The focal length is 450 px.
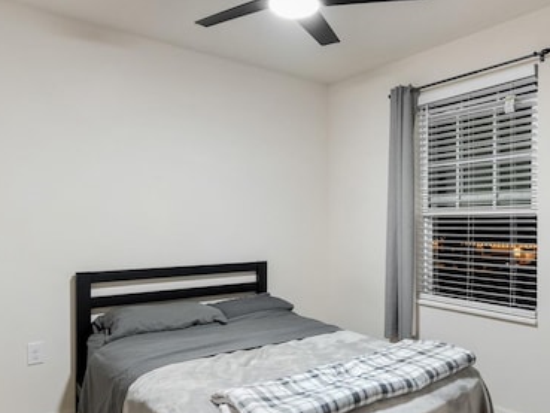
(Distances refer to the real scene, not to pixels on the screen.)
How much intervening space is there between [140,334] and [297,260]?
5.47ft

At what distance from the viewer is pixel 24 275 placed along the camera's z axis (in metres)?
2.92

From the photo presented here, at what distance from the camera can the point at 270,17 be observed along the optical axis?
298cm

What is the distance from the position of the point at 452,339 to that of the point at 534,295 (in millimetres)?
684

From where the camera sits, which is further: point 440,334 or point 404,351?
point 440,334

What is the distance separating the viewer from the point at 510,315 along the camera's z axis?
281 cm

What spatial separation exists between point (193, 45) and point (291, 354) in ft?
7.82

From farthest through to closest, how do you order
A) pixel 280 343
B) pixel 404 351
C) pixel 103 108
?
pixel 103 108 > pixel 280 343 > pixel 404 351

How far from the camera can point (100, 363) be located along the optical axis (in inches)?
97.0

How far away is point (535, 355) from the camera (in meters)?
2.67

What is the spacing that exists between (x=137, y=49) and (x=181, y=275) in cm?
164

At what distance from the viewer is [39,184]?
2979 millimetres

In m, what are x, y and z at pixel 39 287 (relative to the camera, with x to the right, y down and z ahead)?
(-1.46, 0.51, 2.96)

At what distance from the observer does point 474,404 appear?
1.95m

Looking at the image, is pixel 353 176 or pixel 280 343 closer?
pixel 280 343

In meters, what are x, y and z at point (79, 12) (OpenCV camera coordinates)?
(-1.22, -1.22, 3.03)

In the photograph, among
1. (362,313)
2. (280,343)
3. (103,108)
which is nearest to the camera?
(280,343)

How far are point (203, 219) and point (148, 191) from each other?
473 millimetres

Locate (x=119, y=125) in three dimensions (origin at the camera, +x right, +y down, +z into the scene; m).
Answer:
(-1.06, -0.55, 3.27)

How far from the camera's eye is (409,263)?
10.8ft

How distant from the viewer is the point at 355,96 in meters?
4.02

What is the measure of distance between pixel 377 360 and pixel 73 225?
84.3 inches

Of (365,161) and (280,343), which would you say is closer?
(280,343)
